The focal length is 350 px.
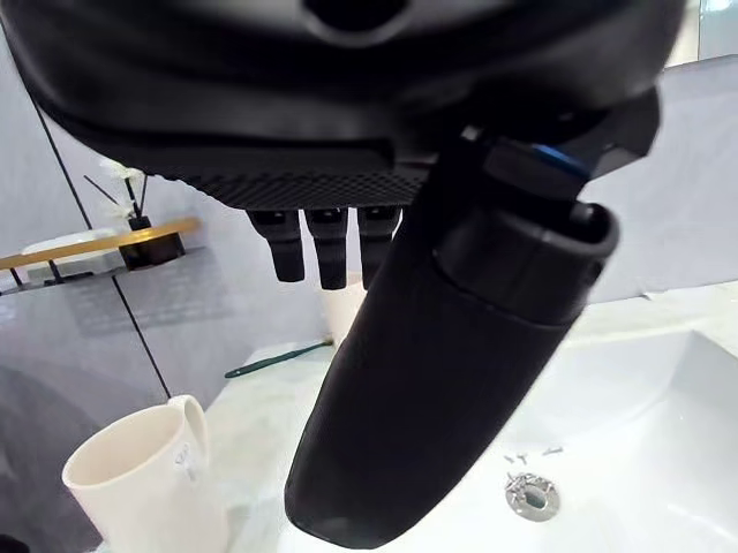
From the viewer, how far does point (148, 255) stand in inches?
21.67

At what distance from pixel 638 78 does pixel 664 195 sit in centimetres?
58.9

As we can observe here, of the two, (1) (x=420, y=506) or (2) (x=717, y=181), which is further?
(2) (x=717, y=181)

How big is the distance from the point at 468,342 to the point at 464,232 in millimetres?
20

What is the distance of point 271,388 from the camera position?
0.56 metres

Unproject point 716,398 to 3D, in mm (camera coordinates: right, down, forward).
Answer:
(364, 118, 378)

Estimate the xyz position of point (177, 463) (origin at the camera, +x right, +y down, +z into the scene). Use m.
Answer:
(-0.158, 0.131, 0.263)

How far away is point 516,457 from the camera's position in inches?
19.00

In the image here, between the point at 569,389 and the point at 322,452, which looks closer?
the point at 322,452

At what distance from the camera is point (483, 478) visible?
18.67 inches

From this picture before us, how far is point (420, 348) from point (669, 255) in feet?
2.02

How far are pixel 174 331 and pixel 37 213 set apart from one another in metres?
0.34

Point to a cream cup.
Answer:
(143, 478)

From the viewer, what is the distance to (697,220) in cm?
50.0

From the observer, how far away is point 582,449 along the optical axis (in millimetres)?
462

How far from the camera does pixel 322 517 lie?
0.289 ft

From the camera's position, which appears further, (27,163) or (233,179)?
(27,163)

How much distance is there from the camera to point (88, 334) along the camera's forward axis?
2.257 ft
